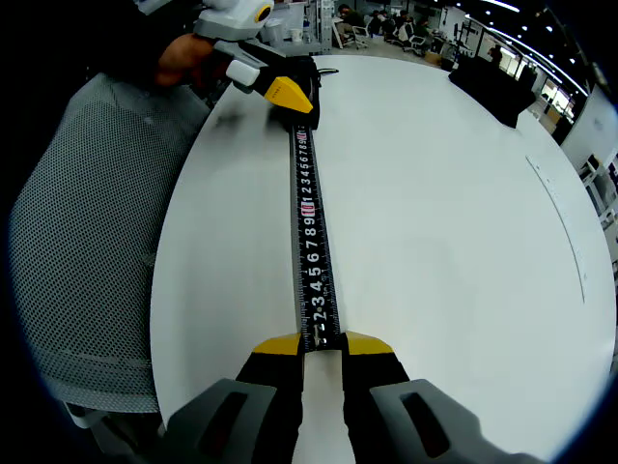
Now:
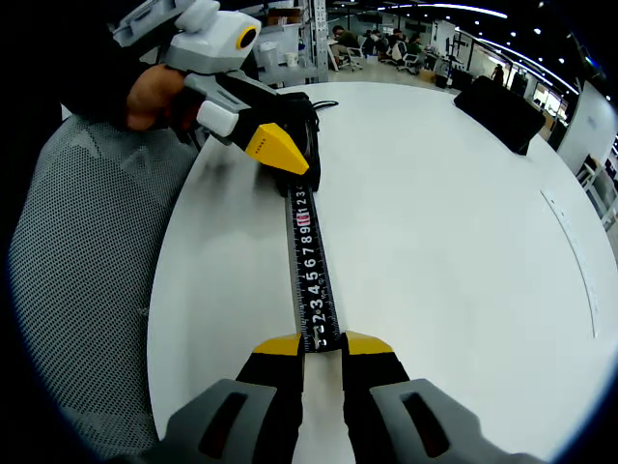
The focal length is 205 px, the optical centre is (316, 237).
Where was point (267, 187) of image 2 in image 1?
[276, 129]
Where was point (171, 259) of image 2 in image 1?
[187, 186]
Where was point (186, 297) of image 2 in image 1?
[200, 211]
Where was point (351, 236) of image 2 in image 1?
[345, 161]
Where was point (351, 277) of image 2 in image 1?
[343, 188]
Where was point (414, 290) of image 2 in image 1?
[398, 202]
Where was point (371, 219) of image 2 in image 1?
[362, 151]
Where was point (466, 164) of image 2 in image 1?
[452, 125]
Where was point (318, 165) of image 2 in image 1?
[318, 110]
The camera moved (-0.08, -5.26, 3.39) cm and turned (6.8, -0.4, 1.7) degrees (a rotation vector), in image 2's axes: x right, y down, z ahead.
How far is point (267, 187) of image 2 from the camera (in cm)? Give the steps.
In image 1: (276, 129)
Lens distortion: too large to triangulate
Depth ~ 20.7 cm
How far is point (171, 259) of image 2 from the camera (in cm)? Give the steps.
In image 1: (187, 186)
Lens distortion: too large to triangulate
Depth ~ 16.6 cm
